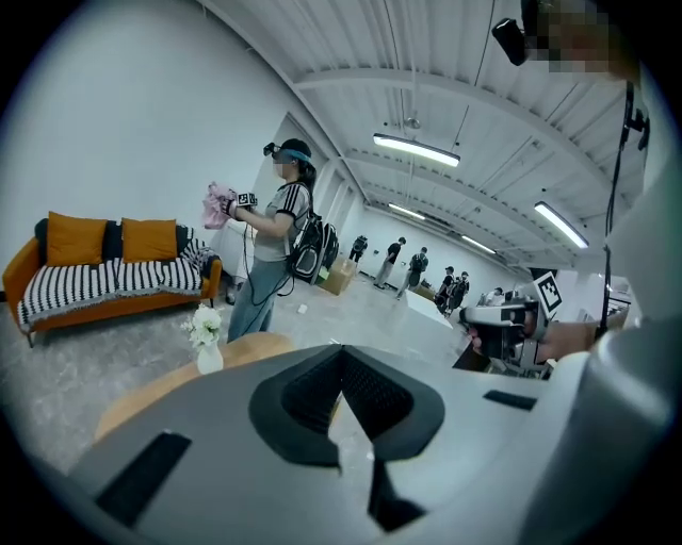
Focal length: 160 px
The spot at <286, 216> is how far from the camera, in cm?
76.7
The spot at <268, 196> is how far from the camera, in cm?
221.3
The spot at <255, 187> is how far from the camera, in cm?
193.5
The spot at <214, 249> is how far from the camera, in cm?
167.3
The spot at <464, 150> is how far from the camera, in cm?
159.0
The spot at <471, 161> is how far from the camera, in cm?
170.3
